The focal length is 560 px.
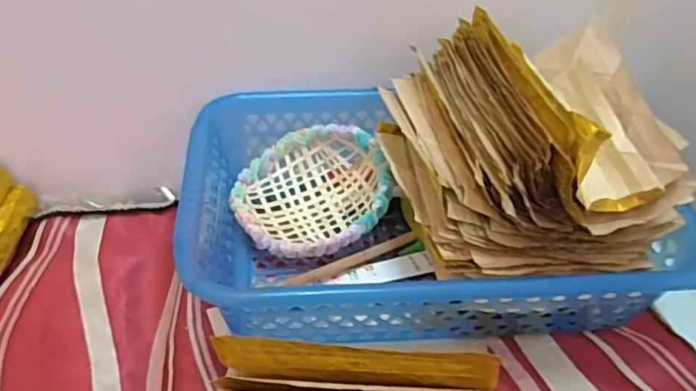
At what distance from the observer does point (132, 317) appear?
1.321ft

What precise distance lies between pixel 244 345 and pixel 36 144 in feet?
1.246

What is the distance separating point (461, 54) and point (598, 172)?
125mm

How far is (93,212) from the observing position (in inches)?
18.77

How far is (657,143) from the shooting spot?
0.359 m

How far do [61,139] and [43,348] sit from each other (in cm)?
27.1

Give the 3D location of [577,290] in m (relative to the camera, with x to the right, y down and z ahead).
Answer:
(0.138, 0.058, 0.350)

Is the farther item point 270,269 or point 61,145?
point 61,145

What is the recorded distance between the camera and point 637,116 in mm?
375

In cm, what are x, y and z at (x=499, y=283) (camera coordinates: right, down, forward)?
(8.7, 5.1, 33.5)

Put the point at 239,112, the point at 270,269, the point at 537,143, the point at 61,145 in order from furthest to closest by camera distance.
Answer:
1. the point at 61,145
2. the point at 239,112
3. the point at 270,269
4. the point at 537,143

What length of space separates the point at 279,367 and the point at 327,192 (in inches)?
7.71

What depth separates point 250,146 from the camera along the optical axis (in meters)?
0.491

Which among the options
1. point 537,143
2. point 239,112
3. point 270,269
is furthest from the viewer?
point 239,112

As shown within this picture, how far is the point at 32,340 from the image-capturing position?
14.86 inches

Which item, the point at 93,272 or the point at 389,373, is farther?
the point at 93,272

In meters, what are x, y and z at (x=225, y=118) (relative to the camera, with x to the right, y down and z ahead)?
(-0.103, -0.065, 0.462)

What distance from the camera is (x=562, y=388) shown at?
369 mm

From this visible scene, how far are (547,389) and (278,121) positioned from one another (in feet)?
0.957

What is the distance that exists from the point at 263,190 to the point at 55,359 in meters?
0.204

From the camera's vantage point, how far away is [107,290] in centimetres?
41.9

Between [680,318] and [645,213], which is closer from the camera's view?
[645,213]

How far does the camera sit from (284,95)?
478mm
